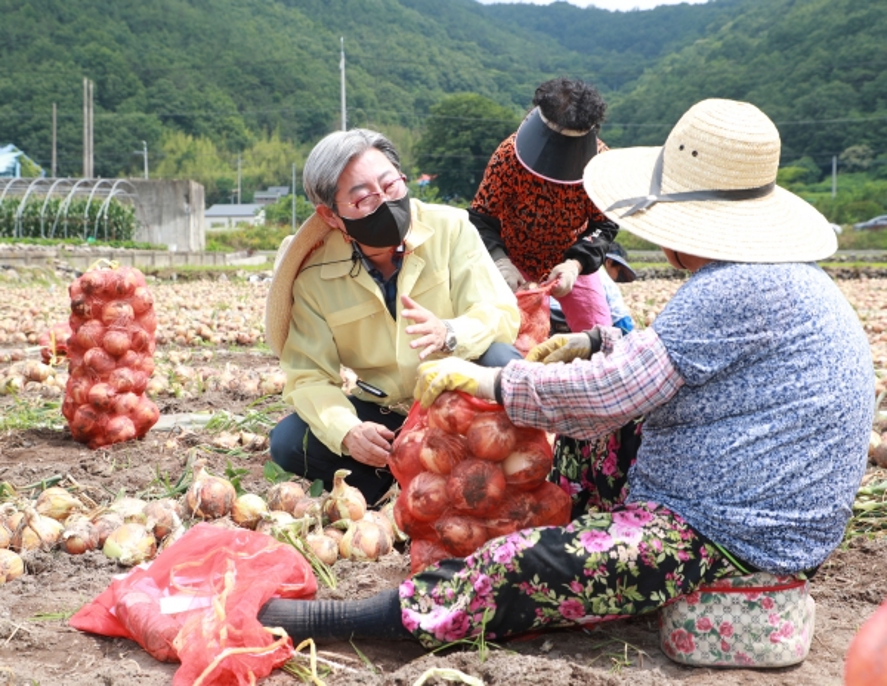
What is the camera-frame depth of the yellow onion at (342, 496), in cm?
253.1
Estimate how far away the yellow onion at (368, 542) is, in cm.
237.3
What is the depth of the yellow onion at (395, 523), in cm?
257.8
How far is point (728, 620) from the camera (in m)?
1.77
